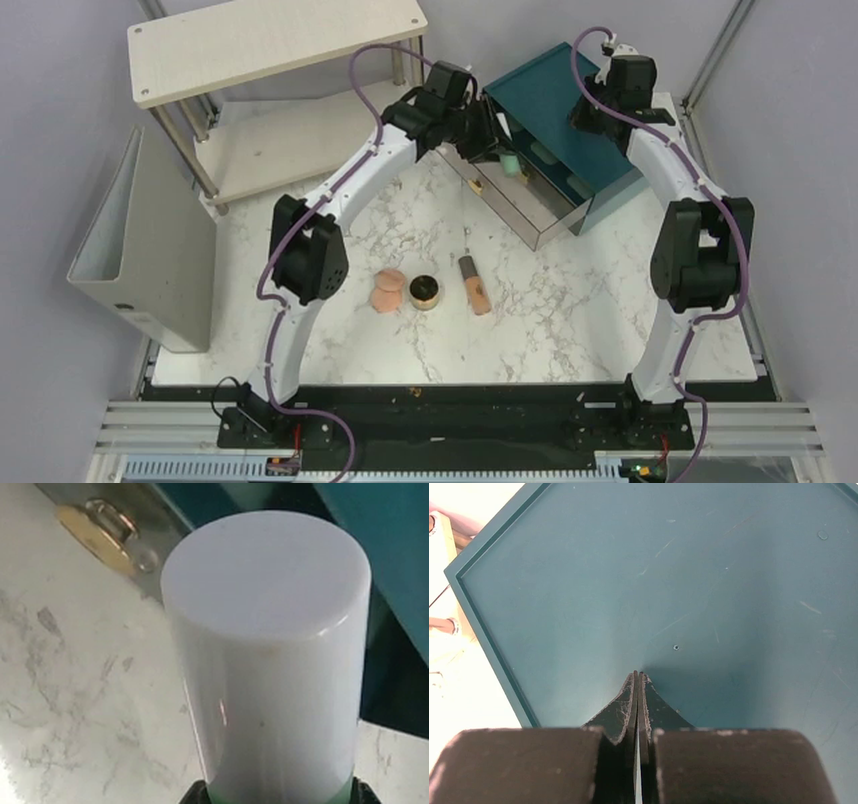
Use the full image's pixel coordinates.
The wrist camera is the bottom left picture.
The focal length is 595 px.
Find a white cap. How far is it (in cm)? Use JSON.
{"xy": [272, 670], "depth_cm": 8.5}
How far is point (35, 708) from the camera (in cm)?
28.5
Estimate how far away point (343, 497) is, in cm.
17.9
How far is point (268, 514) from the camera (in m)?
0.098
